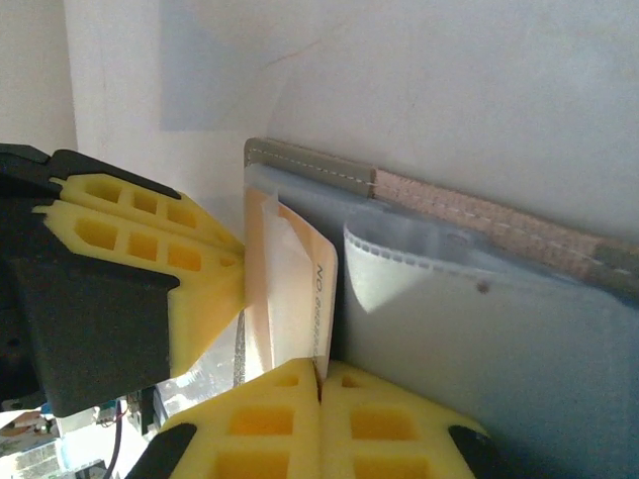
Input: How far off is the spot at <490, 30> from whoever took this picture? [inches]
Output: 2.5 in
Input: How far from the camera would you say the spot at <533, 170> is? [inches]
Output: 2.4 in
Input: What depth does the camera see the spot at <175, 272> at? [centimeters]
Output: 10.7 cm
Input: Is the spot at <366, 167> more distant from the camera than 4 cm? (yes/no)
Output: yes
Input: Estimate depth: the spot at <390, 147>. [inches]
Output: 3.3 in
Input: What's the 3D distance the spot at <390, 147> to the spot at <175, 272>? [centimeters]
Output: 6.5 cm
